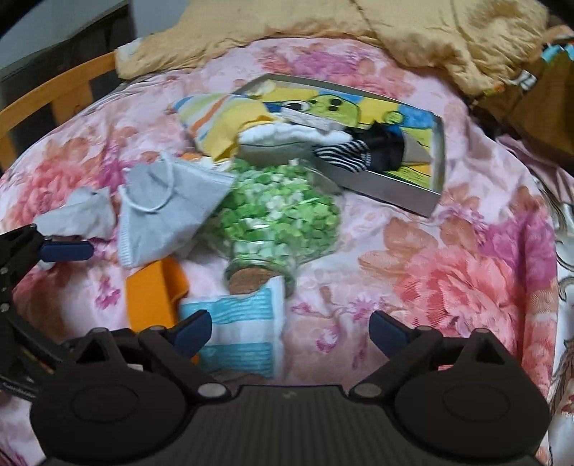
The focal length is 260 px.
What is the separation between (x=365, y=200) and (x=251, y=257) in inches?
6.13

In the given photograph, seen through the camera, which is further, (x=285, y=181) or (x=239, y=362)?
(x=285, y=181)

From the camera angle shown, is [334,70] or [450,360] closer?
[450,360]

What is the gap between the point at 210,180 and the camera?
202mm

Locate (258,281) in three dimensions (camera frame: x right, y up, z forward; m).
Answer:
(-0.023, -0.024, 0.187)

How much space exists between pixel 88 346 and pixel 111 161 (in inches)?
14.10

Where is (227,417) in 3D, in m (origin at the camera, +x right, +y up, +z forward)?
(-0.013, -0.034, 0.045)

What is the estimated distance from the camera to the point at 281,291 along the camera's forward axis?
0.18 m

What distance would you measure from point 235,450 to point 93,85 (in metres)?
0.81

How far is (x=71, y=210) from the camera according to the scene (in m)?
0.23

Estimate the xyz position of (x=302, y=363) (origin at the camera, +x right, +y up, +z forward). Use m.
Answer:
(0.008, -0.080, 0.173)

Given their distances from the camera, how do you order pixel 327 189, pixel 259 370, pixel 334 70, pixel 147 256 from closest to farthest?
pixel 259 370
pixel 147 256
pixel 327 189
pixel 334 70

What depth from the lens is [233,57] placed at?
0.50 m

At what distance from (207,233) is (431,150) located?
0.35m

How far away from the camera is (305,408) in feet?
0.16

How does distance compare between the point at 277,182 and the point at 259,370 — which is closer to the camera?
the point at 259,370

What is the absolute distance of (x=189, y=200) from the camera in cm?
19.4

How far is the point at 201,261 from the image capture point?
9.17 inches

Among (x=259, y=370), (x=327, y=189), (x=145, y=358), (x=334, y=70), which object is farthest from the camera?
(x=334, y=70)

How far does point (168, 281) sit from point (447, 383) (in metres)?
0.19

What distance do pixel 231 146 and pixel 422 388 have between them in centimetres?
29.1

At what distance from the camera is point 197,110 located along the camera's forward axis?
30.9cm

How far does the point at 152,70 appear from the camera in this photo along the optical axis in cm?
51.7
